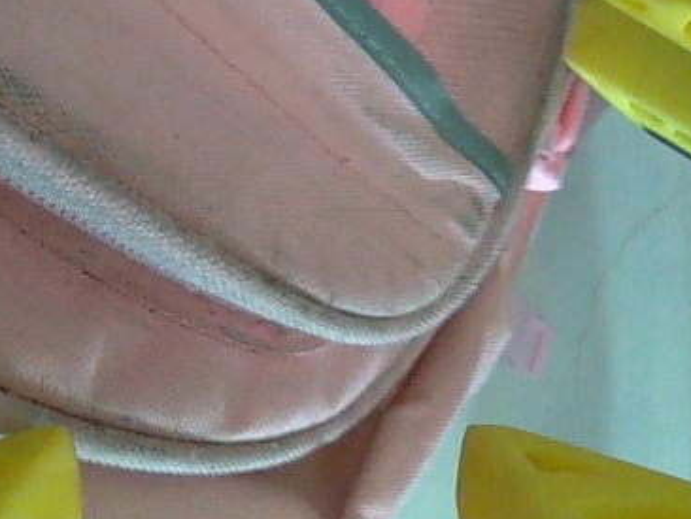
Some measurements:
camera to the spot at (x=259, y=380) longer than camera to the spot at (x=561, y=236)? Return a boolean.
false
Could you estimate how far the spot at (x=569, y=4) is from the camera? Tell me briefly.
About 176 millimetres from the camera.
Find the distance between the spot at (x=46, y=478) and the spot at (x=8, y=289). Tell me briefly.
37 millimetres
Say the depth of the spot at (x=8, y=289). Tell me briefly.
Estimated at 107 millimetres.
Judging from the image, how far is the spot at (x=561, y=236) from the spot at (x=569, y=4)? Answer in a sentence.
It comes to 199 millimetres.
I'd like the distance from the camera to the spot at (x=569, y=485). Tell me briefly.
Maybe 79 millimetres.
What is the distance between the camera and the spot at (x=522, y=344)? Tell me briefly.
Somewhere near 340 millimetres.
